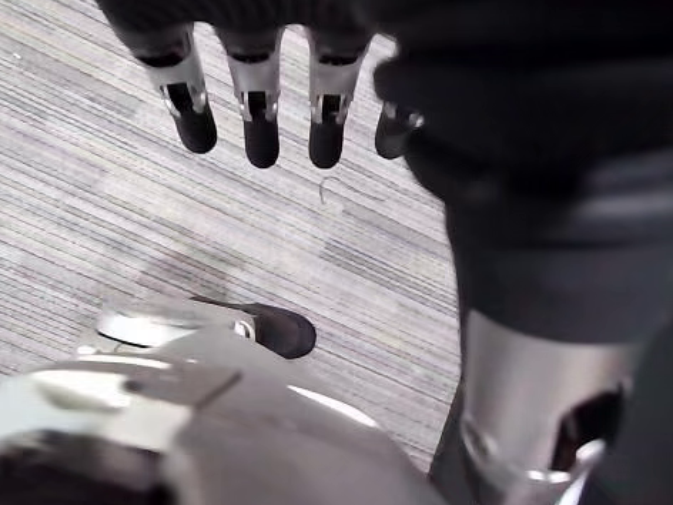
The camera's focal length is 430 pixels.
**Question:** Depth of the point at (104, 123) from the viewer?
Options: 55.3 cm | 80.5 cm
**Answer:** 55.3 cm

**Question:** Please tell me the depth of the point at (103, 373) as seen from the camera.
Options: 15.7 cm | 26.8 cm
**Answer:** 15.7 cm

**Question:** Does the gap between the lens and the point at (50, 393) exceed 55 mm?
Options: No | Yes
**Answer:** Yes

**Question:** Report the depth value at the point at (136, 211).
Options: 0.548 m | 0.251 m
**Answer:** 0.548 m

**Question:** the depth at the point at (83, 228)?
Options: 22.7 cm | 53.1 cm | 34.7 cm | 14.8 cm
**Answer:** 53.1 cm

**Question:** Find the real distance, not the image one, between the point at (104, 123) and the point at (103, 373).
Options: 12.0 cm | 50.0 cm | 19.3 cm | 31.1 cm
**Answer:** 50.0 cm

